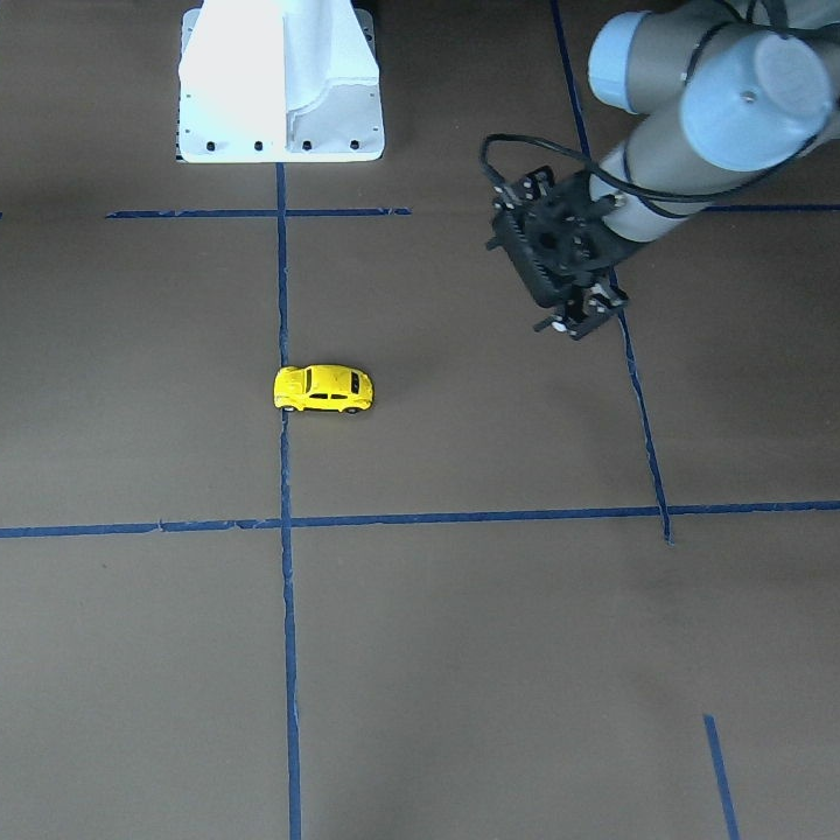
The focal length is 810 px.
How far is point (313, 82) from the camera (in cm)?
102.8
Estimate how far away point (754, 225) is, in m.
1.017
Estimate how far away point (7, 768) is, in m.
0.729
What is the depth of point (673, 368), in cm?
92.9
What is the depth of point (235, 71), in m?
1.033
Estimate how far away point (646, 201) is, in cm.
56.2
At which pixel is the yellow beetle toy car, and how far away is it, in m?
(347, 389), 0.866 m
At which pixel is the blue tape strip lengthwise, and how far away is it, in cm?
(293, 778), 73.5 cm
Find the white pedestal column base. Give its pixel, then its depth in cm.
(260, 81), 100.4 cm
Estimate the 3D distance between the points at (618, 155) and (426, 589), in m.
0.444
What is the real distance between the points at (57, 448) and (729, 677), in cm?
71.7
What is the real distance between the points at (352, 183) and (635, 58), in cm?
44.0
